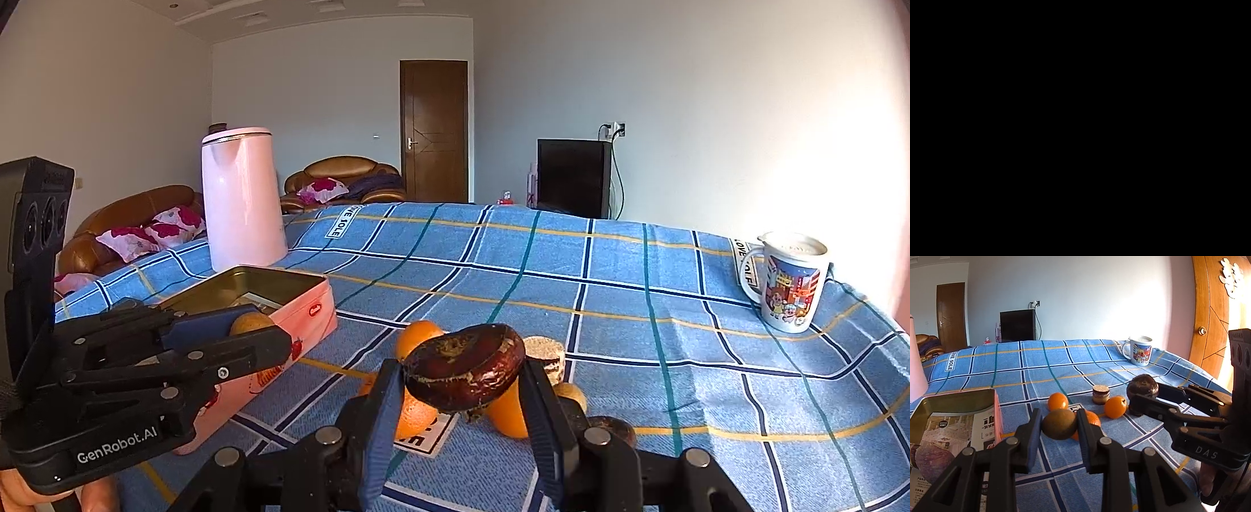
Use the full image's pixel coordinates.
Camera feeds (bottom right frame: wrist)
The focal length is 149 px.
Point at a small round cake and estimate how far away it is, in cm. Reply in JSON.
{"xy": [1100, 394], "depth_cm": 26.2}
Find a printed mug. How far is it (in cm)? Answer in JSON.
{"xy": [1141, 350], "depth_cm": 45.5}
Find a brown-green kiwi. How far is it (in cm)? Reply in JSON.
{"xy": [1060, 424], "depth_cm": 10.3}
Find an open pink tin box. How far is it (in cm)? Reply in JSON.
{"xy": [942, 401], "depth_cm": 19.8}
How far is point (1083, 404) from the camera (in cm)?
27.1
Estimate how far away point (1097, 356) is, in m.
0.504
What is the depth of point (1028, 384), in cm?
33.8
